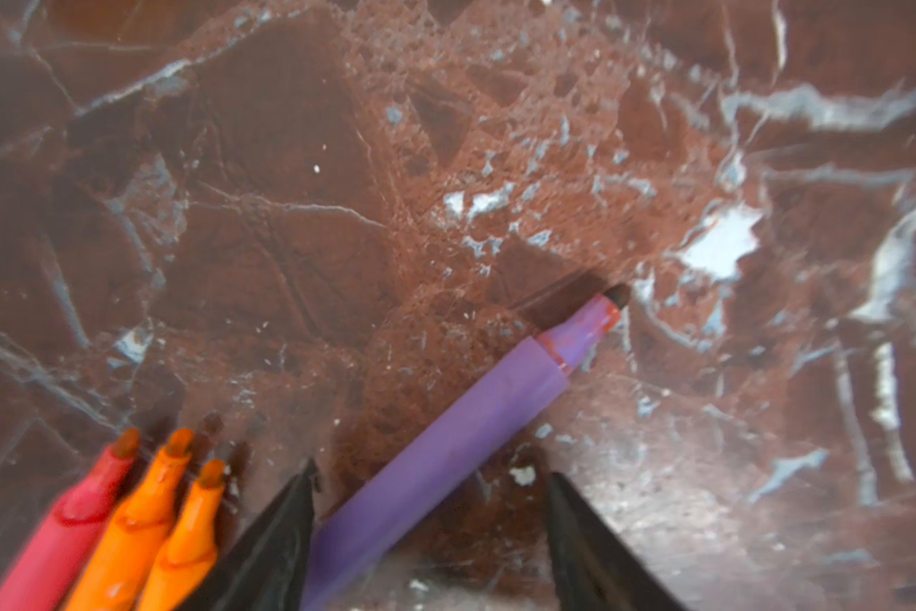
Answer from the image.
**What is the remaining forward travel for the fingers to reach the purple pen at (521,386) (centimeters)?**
0.6 centimeters

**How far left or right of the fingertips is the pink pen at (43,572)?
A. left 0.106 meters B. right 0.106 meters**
A. left 0.106 meters

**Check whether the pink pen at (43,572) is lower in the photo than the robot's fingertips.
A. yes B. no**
A. yes

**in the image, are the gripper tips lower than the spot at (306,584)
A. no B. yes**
A. no

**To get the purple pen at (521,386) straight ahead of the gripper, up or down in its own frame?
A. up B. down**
A. up

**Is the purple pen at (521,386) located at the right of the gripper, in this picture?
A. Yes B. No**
A. Yes

